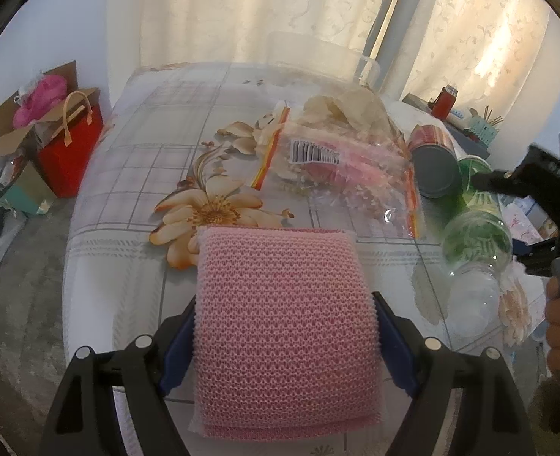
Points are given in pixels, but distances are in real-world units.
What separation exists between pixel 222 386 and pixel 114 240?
12.2 cm

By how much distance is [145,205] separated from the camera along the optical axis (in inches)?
6.01

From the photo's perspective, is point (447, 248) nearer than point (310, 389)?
No

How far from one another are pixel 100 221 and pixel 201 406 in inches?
5.74

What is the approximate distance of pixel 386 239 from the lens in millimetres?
180

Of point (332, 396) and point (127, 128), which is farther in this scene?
point (127, 128)

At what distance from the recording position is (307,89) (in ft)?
1.20

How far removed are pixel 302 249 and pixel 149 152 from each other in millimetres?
179

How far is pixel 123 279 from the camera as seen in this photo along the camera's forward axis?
117 mm

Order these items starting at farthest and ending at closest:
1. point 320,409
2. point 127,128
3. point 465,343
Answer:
point 127,128
point 465,343
point 320,409

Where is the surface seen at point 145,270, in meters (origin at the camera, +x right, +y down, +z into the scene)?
(-0.083, 0.025, 0.125)

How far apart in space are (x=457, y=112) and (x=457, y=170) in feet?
3.87

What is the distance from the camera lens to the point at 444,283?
6.41 inches

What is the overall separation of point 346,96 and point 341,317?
250mm

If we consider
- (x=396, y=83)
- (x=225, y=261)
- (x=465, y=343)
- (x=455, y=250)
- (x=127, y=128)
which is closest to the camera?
(x=225, y=261)

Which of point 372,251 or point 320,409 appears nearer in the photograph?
point 320,409

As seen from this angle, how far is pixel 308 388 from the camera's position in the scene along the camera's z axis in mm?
72

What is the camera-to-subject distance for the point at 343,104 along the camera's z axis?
0.779ft

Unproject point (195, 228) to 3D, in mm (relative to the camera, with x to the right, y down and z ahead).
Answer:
(-57, 0, 150)

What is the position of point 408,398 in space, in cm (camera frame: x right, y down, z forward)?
(8.1, 10.7, 10.2)

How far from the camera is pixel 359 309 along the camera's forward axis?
0.294ft

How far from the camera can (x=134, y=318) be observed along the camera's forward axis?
0.11m

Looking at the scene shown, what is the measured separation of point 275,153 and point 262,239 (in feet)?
0.40
